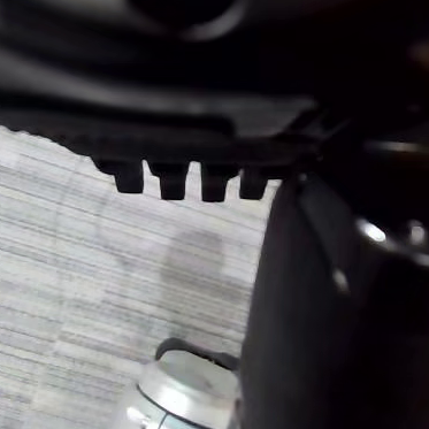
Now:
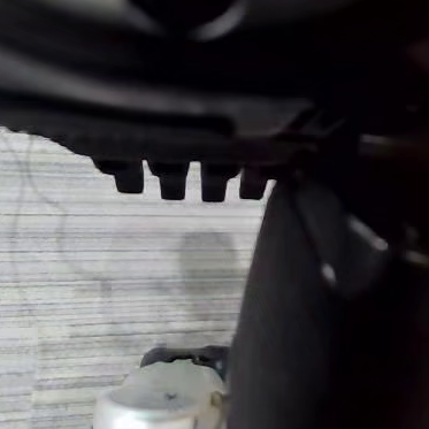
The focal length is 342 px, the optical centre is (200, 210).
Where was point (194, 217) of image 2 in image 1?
[243, 228]
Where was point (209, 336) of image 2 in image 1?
[226, 343]
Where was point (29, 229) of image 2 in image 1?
[93, 192]
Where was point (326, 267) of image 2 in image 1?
on the gripper
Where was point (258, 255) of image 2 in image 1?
on the gripper
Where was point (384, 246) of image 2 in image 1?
on the gripper
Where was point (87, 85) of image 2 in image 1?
on the gripper
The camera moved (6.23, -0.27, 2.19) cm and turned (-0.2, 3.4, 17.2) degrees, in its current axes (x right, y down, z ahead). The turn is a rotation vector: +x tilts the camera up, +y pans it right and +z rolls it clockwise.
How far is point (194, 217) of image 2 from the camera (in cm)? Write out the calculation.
Same point in image 1: (243, 228)
Lens distortion: small
Corrected for the turn = (243, 228) rotated by (0.2, -3.4, -17.2) degrees = (226, 216)
Shift in x = 226 - 194 = 32 px
Pixels from centre = 226 - 200 = 26 px
Depth = (focal length * move right - pixels from centre * move ahead) / shift = (342 * 6.23 - 26 * 2.19) / 32 = (2130.66 - 56.94) / 32 = 2073.72 / 32 = 64.8 cm
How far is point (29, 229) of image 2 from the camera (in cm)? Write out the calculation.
Same point in image 1: (93, 192)
Lens distortion: small
Corrected for the turn = (93, 192) rotated by (0.2, -3.4, -17.2) degrees = (70, 227)
Shift in x = 70 - 29 = 41 px
Pixels from centre = 70 - 200 = -130 px
Depth = (focal length * move right - pixels from centre * move ahead) / shift = (342 * 6.23 - (-130) * 2.19) / 41 = (2130.66 - (-284.7)) / 41 = 2415.36 / 41 = 58.9 cm
